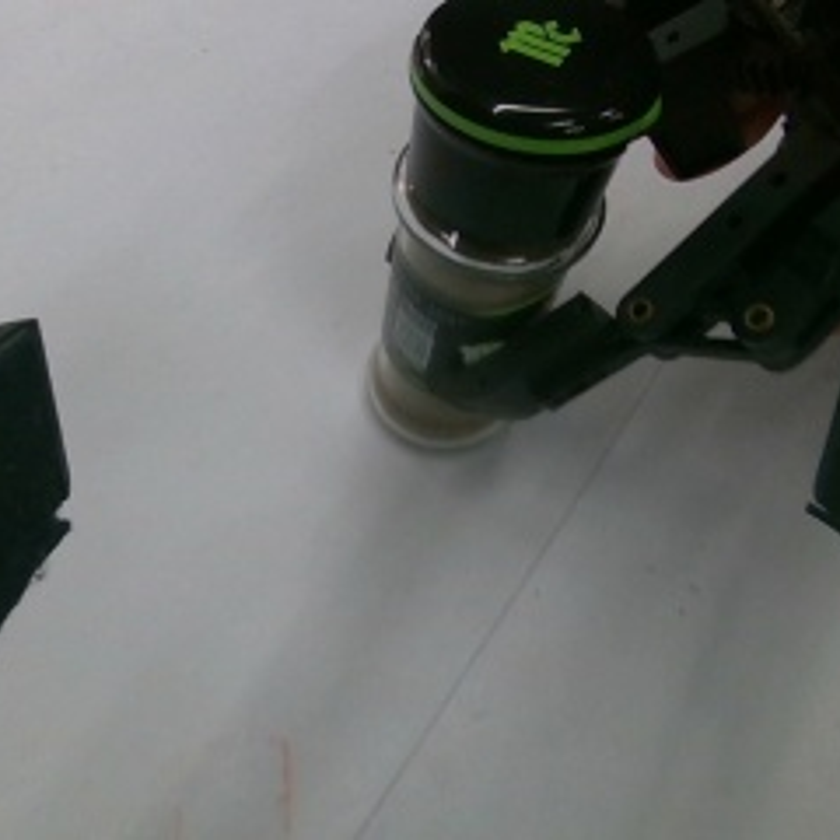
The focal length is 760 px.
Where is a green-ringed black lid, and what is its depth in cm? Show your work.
Pixel: (533, 68)
Opposite edges: (414, 78), (656, 78)
Size in pixels = 656 - 414 = 242 px
Actual size ≈ 4.0 cm
Depth = focal length · actual size / size in pixels = 760 · 4.0 / 242 = 12.6 cm
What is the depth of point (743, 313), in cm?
14.2
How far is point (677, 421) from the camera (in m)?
0.22
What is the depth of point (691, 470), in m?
0.21
